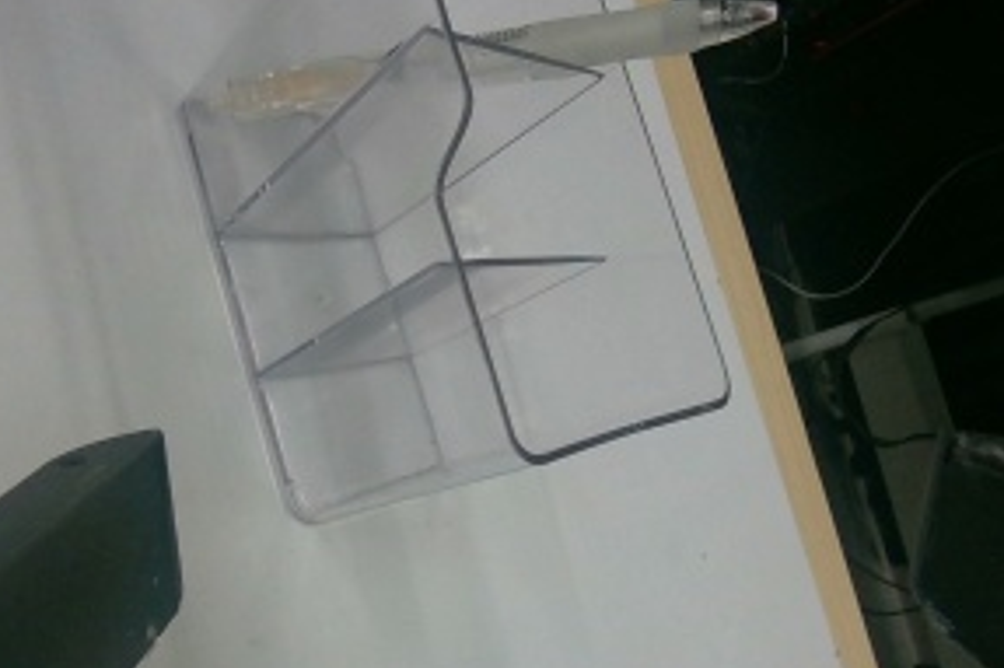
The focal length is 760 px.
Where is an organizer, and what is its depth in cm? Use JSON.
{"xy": [474, 330], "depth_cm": 14.4}
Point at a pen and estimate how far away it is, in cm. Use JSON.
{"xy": [680, 26], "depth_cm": 16.8}
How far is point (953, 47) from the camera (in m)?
1.335
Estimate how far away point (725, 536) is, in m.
0.343
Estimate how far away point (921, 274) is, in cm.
147.1
